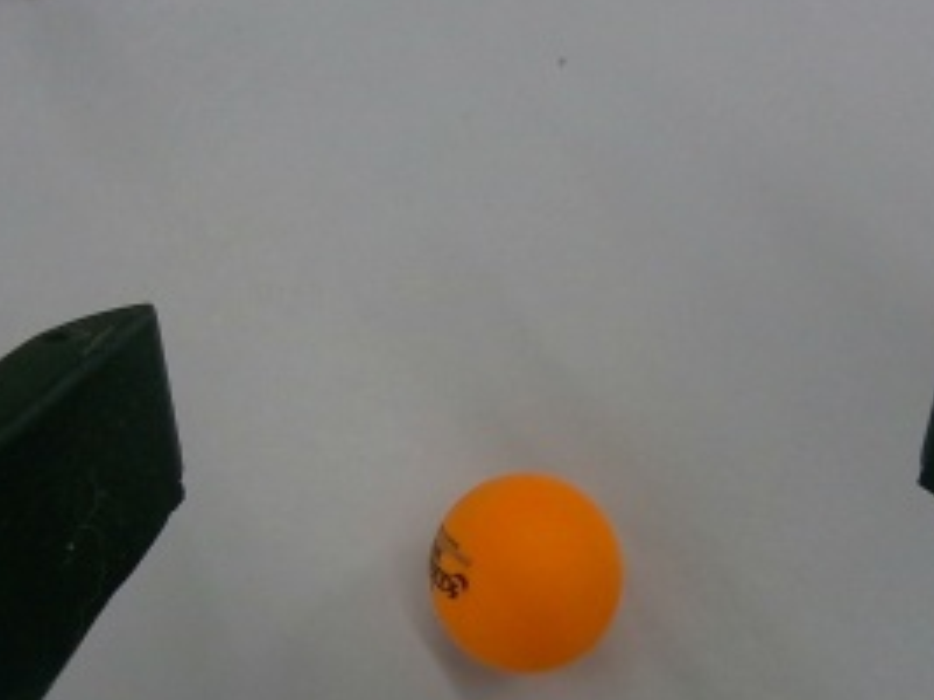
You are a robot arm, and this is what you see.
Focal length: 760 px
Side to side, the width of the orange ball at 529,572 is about 39mm.
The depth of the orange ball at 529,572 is 143mm.
